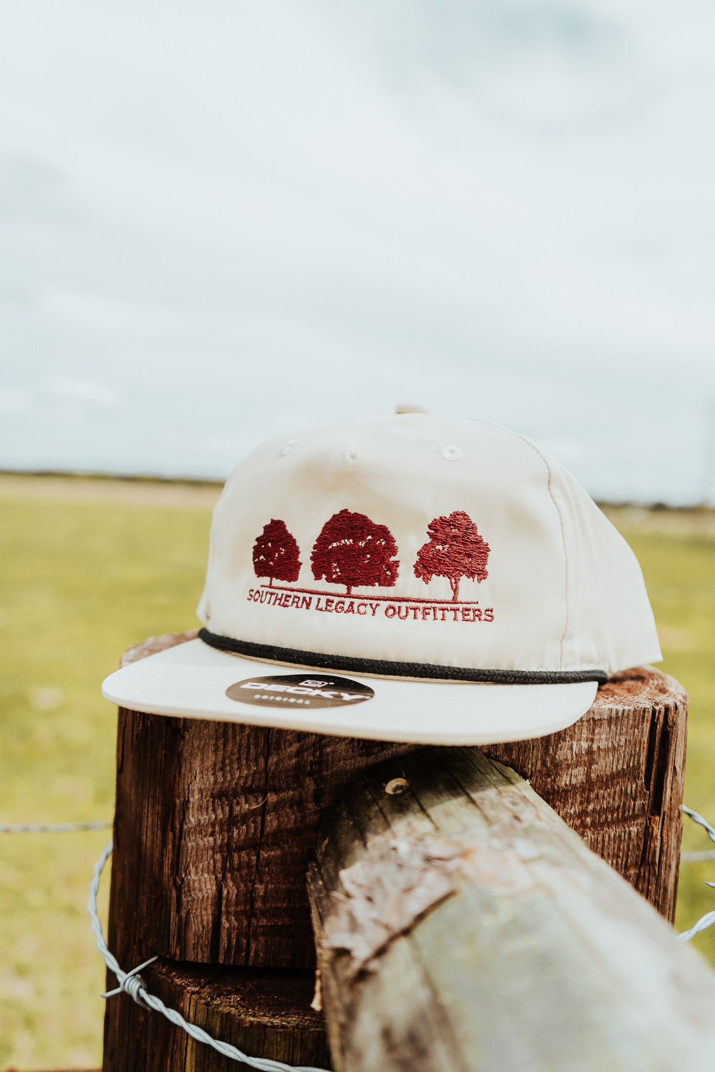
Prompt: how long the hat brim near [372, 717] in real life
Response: 6.9 inches

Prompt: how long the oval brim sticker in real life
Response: 2.2 inches

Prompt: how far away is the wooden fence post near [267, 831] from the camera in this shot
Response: 14.7 inches

